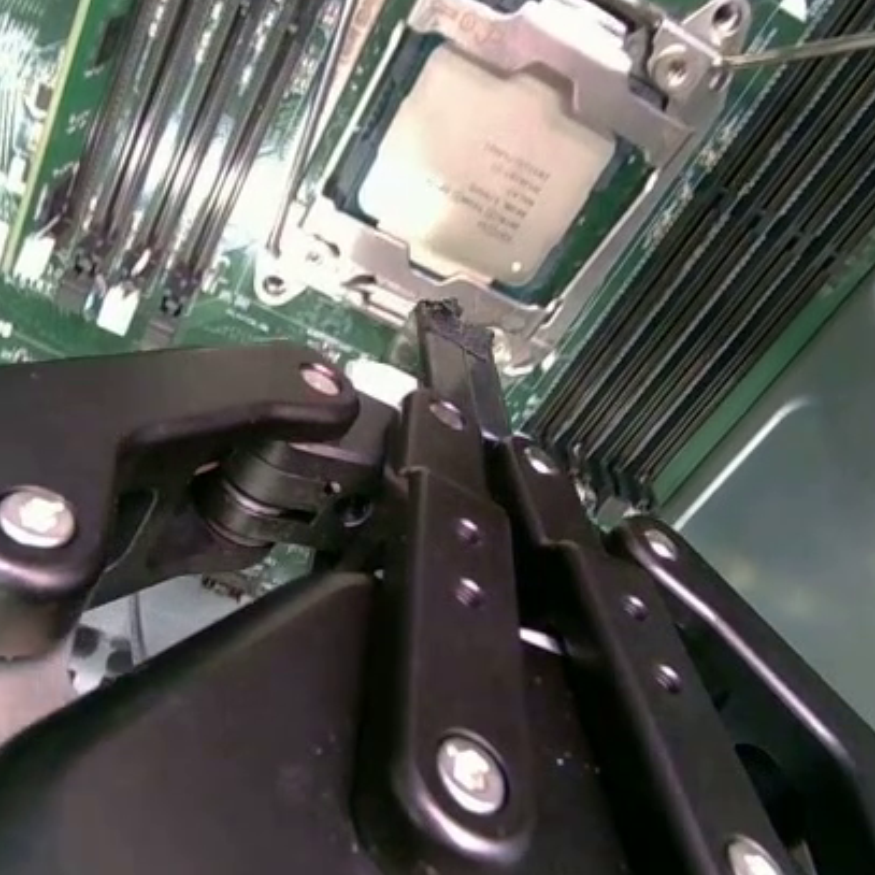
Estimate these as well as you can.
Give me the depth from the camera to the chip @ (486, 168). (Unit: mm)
Around 175 millimetres
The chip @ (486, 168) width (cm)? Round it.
Around 4 centimetres
